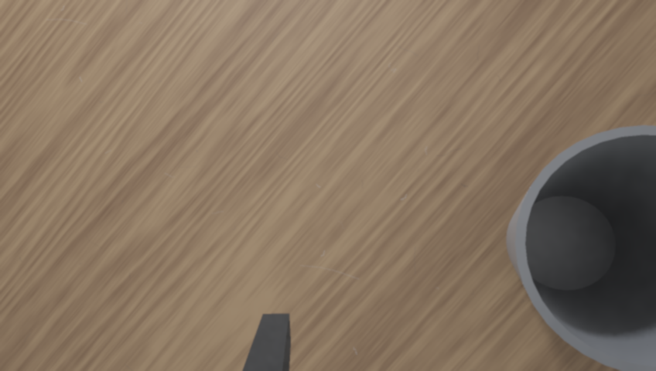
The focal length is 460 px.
Along the camera's viewing axis, the cup at [594, 246] is 0.224 m out.
Along the camera's viewing axis, the spot at pixel [163, 351] is 0.274 m out.
Along the camera's viewing axis, the spot at pixel [531, 45] is 0.245 m out.
Along the camera's viewing axis, the spot at pixel [372, 239] is 0.253 m out.
Along the camera's viewing axis, the spot at pixel [593, 67] is 0.237 m out.
